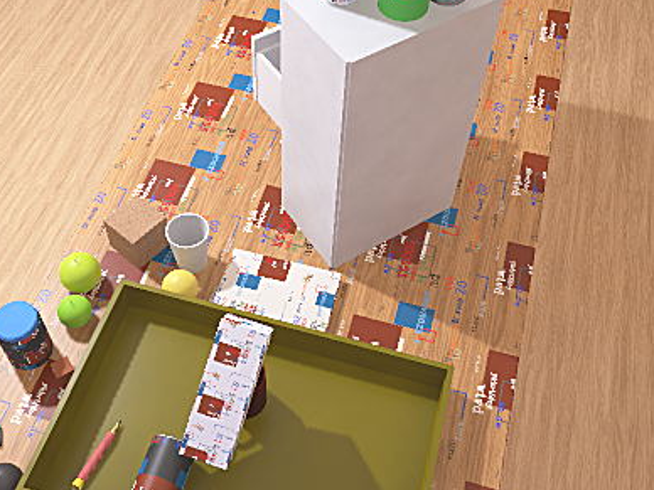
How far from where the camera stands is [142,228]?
151.0cm

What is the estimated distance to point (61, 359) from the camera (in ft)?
4.607

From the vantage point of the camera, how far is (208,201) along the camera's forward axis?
1.659m

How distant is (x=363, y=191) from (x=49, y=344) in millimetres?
612

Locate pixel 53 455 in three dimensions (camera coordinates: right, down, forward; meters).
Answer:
(-0.444, 0.341, 1.317)

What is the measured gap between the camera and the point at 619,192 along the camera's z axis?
2670mm

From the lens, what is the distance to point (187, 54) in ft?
6.274

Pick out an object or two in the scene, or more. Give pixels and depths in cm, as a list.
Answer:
- can [160, 479]: 124.8 cm
- cup [189, 234]: 154.9 cm
- book [278, 288]: 151.9 cm
- marker [95, 458]: 132.0 cm

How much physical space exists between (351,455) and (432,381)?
190 millimetres

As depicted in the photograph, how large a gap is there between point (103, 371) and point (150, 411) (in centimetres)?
11.8

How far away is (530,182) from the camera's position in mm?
1719

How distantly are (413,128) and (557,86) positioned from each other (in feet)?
2.156

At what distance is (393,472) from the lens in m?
1.347

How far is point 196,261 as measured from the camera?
1.517 m

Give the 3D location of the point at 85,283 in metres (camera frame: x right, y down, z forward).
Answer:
(-0.441, 0.071, 1.477)
